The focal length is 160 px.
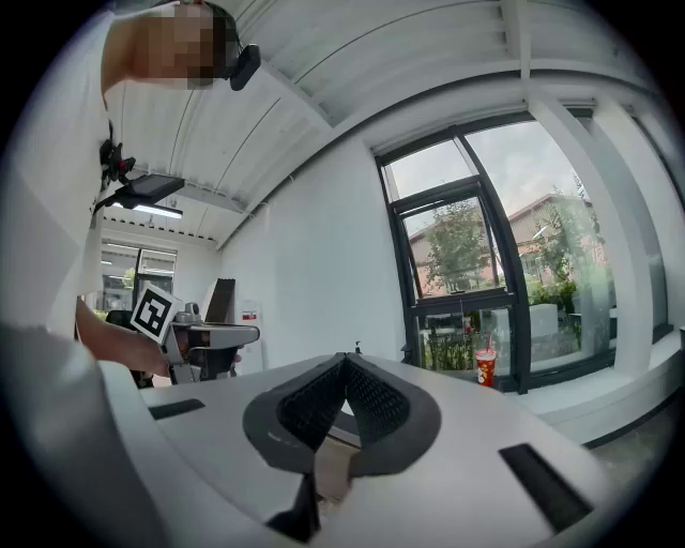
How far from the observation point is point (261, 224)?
2.120 metres

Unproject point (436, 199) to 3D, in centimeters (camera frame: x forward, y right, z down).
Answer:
(106.7, 68.9, -58.5)

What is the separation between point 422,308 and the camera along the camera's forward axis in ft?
3.499

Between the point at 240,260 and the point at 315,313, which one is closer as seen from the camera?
the point at 315,313

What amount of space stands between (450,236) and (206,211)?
3.496m

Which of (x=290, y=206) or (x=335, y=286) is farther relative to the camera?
(x=290, y=206)

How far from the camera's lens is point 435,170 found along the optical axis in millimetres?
1152

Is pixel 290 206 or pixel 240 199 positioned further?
pixel 240 199

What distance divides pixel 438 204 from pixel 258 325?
2.271 m

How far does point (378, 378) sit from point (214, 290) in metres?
3.022

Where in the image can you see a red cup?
[487, 368]

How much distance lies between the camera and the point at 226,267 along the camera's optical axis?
2.985 meters

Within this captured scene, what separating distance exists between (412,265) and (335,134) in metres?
1.382

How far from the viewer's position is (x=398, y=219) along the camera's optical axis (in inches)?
48.59

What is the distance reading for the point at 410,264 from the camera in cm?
115.3

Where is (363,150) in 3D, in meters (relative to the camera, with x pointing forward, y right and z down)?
(1.211, 0.157, -1.116)

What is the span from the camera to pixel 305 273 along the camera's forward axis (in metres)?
1.441

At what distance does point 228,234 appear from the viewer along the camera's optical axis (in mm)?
2798
